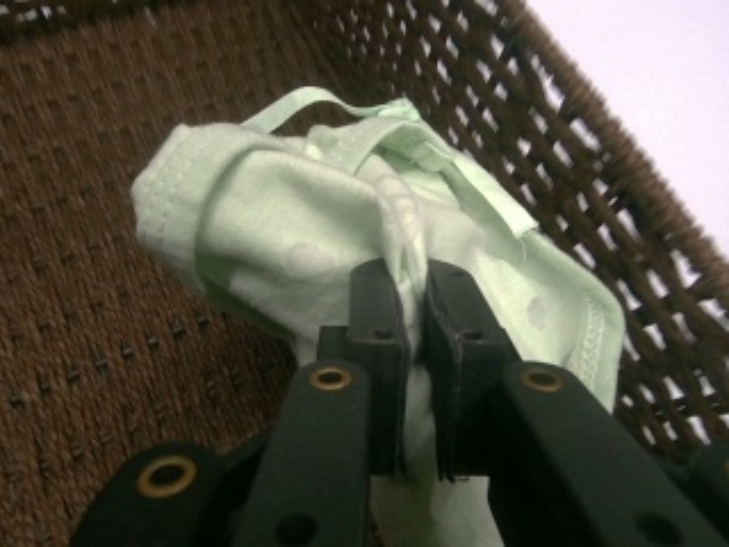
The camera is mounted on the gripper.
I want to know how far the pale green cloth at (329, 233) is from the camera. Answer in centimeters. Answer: 10.9
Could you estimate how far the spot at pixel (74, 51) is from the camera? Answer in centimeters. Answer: 25.2
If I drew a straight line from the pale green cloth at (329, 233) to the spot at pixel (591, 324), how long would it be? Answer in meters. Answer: 0.073
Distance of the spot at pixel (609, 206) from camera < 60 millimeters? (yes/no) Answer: no
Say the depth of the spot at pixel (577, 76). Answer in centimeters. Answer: 12.7
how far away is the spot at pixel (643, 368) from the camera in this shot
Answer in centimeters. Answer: 12.9
